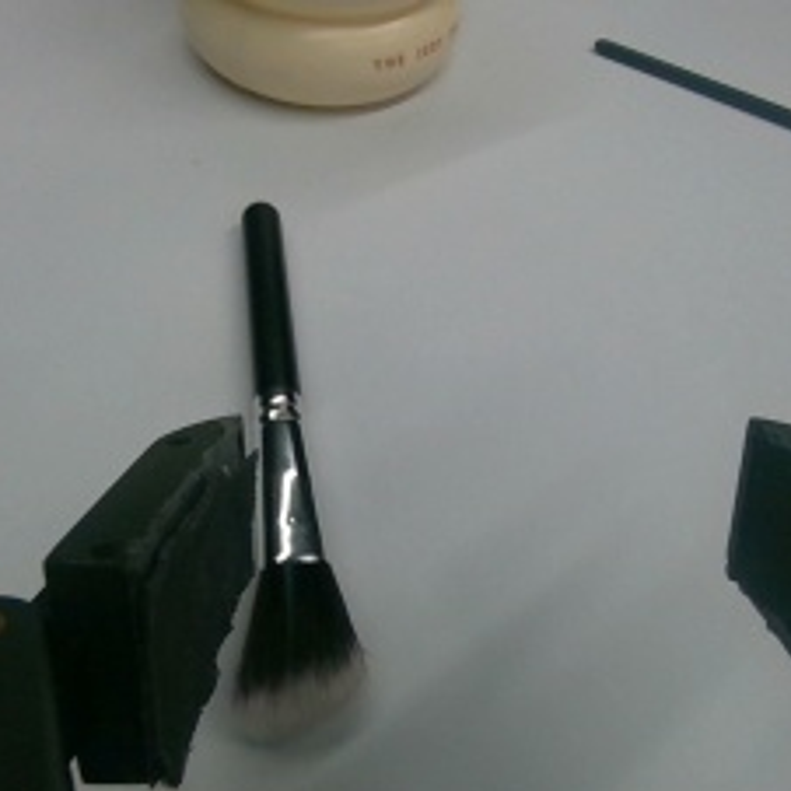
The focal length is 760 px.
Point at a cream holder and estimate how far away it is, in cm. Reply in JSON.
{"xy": [327, 54], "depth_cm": 24.7}
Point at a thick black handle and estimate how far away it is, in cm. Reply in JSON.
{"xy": [274, 362], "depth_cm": 19.6}
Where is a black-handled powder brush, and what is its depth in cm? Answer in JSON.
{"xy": [299, 673], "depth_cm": 15.3}
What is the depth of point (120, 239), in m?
0.226
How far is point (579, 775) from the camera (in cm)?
15.4
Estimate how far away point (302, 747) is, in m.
0.151
